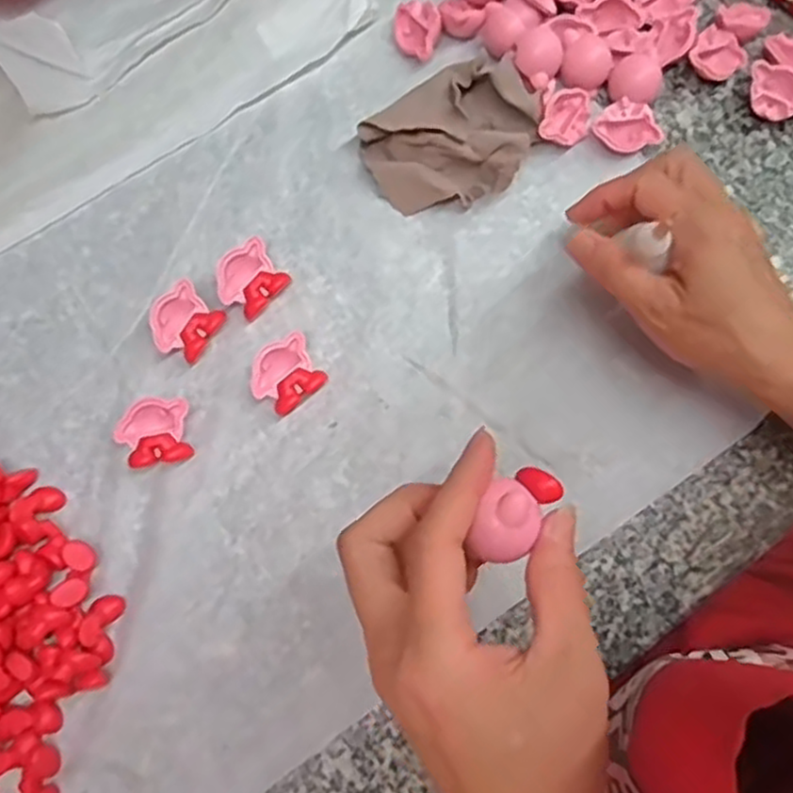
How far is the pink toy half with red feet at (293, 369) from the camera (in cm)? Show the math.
Endpoints: (253, 395), (311, 361)
Physical size: about 3.5 cm
Size in pixels = sqrt((311 - 253)^2 + (395 - 361)^2) = 67 px
Focal length: about 730 px
Distance = focal length * physical size / size in pixels = 730 * 3.5 / 67 = 38.1 cm
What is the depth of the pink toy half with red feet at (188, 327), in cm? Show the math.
Endpoints: (200, 297), (160, 351)
Physical size: about 3.6 cm
Size in pixels = sqrt((200 - 160)^2 + (351 - 297)^2) = 67 px
Distance = focal length * physical size / size in pixels = 730 * 3.6 / 67 = 39.2 cm
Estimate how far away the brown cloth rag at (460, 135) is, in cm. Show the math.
Endpoints: (381, 194), (537, 94)
Physical size: about 10.2 cm
Size in pixels = sqrt((537 - 381)^2 + (194 - 94)^2) = 185 px
Distance = focal length * physical size / size in pixels = 730 * 10.2 / 185 = 40.2 cm
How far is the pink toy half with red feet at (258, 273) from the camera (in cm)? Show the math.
Endpoints: (266, 250), (219, 299)
Physical size: about 3.6 cm
Size in pixels = sqrt((266 - 219)^2 + (299 - 250)^2) = 68 px
Distance = focal length * physical size / size in pixels = 730 * 3.6 / 68 = 38.6 cm
